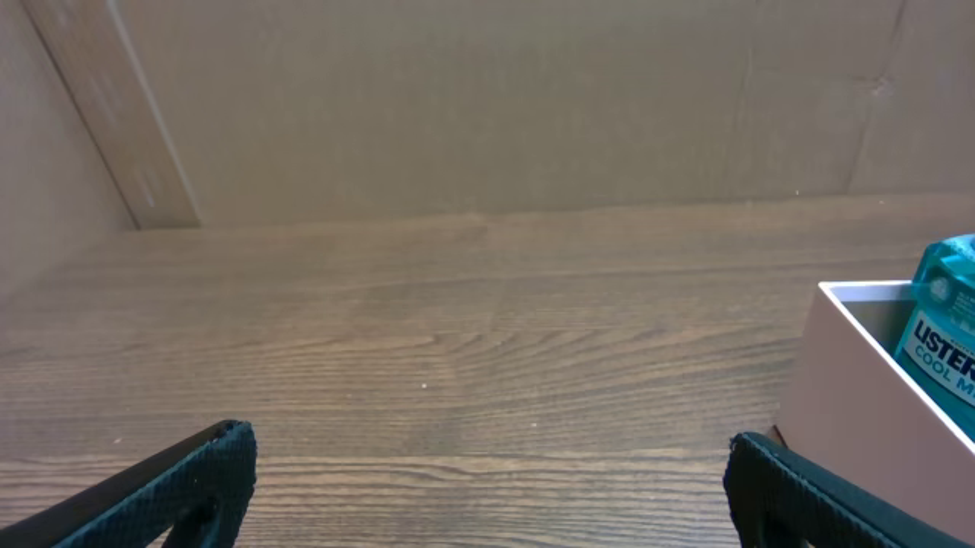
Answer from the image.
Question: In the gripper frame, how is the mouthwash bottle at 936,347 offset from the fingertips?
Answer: 8.0 inches right; 2.2 inches down; 4.5 inches forward

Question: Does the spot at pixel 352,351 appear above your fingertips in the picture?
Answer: yes

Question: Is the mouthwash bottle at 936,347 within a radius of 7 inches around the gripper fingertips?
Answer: no

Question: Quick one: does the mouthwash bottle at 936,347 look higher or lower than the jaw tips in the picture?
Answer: higher

